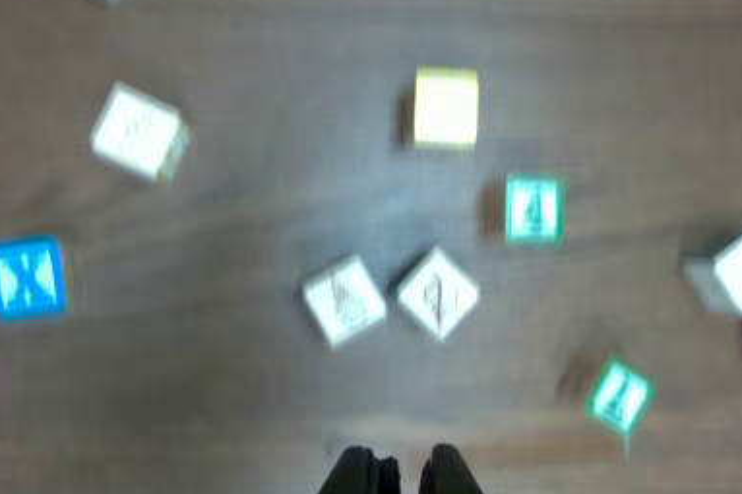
Someone named the side of the whitish cube at pixel (347, 305) that the wooden cube at pixel (735, 274) is on and got it right. Which side did they name, left or right?
Right
For a grab at the centre of this view, which way would the grab be too far relative to the wooden cube at pixel (735, 274), left or right?
Left
After rotating the photo 90 degrees clockwise, is the whitish cube at pixel (347, 305) lower or higher than the green-faced cube at pixel (531, 192)?
Higher
